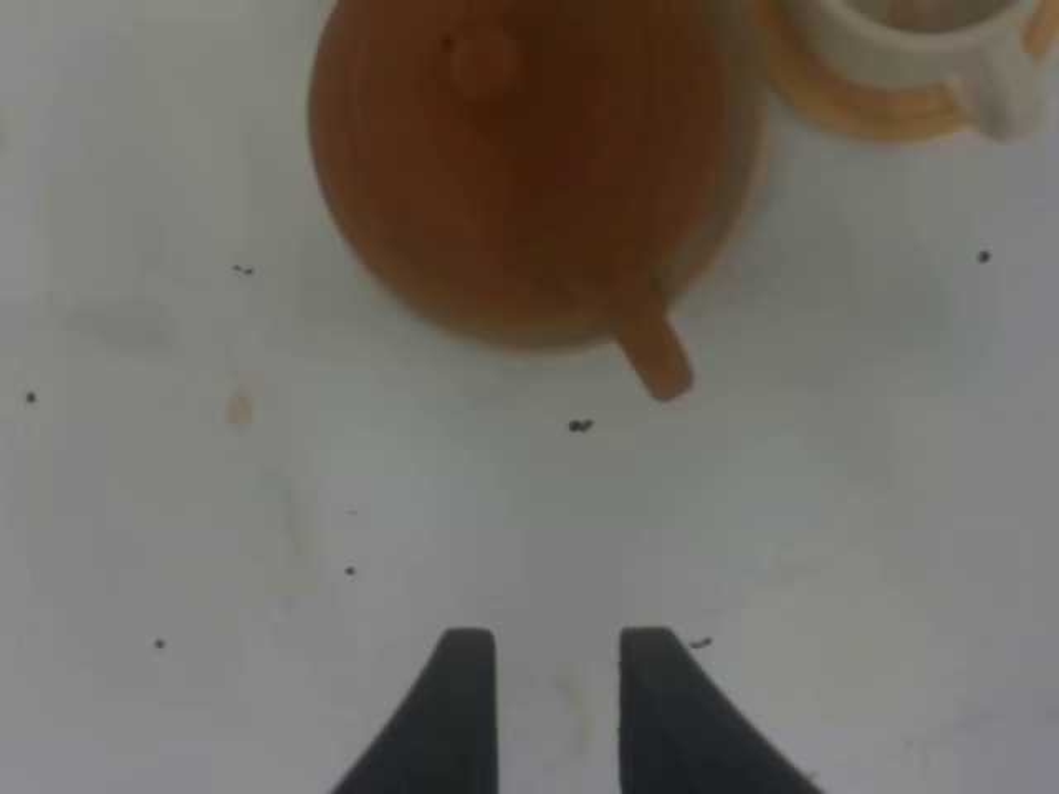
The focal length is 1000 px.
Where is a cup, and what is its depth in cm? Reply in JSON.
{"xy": [962, 45], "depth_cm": 20.0}
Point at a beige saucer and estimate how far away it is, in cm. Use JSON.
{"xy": [857, 111], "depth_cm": 23.5}
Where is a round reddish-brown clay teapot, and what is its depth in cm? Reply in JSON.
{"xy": [517, 153], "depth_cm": 18.7}
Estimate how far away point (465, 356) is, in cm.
26.2
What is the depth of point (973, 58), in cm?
20.5
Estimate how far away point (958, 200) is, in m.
0.24
